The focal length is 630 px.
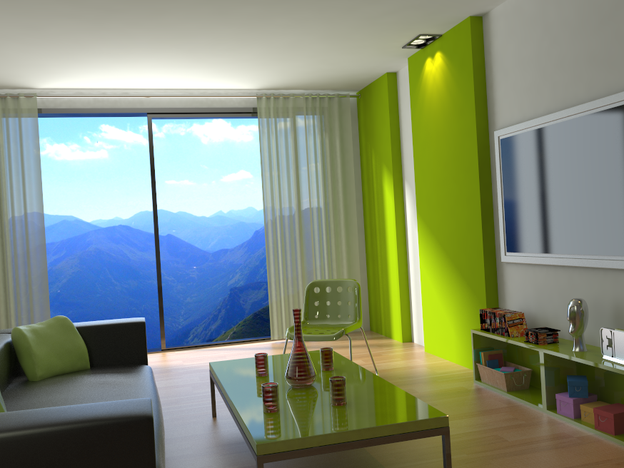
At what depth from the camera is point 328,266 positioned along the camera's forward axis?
22.1 feet

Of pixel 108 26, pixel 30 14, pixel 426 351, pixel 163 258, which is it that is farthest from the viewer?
pixel 163 258

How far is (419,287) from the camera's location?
5948 mm

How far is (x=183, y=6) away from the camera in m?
4.09

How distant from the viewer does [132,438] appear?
1.88m

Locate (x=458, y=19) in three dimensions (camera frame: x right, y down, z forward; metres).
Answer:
(1.08, -1.58, 4.67)

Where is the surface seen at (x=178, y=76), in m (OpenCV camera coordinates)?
(-1.23, -1.45, 5.85)

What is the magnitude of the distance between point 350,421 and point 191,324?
34.0ft

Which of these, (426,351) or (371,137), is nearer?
(426,351)

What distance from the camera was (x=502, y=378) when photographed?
414cm

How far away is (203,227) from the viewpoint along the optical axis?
12.7 meters

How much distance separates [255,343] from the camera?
6618mm

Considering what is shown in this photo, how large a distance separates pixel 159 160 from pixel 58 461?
11.1 m

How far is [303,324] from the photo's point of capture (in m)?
4.82

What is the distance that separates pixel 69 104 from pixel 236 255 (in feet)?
22.3

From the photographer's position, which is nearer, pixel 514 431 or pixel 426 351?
pixel 514 431

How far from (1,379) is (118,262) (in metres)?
9.09

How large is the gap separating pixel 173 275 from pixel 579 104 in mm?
9966

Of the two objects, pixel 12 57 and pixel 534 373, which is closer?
pixel 534 373

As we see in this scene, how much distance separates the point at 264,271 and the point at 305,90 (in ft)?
21.4

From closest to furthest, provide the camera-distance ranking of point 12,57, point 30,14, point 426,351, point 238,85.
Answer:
point 30,14, point 12,57, point 426,351, point 238,85

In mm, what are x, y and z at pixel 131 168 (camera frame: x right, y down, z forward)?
(-3515, -1283, 12319)

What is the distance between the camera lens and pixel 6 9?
3.96m
